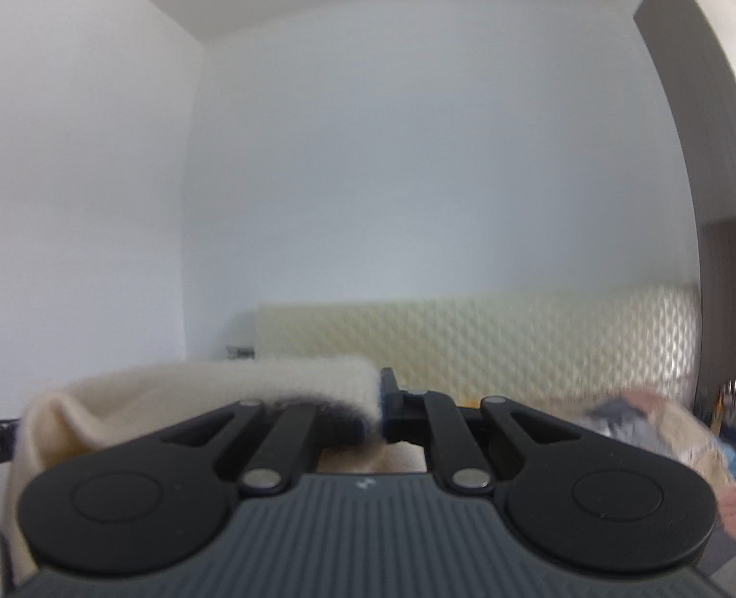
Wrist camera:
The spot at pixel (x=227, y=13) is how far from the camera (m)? approximately 1.42 meters
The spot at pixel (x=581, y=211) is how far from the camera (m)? approximately 1.16 meters
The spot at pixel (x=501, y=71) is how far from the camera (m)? approximately 1.23 meters
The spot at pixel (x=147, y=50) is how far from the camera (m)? approximately 1.22 meters
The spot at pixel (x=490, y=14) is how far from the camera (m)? approximately 1.23 meters
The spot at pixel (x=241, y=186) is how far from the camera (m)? approximately 1.53 meters
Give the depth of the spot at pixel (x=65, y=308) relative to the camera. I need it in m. approximately 0.96 meters
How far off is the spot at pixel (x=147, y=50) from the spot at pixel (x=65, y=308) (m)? approximately 1.32 meters
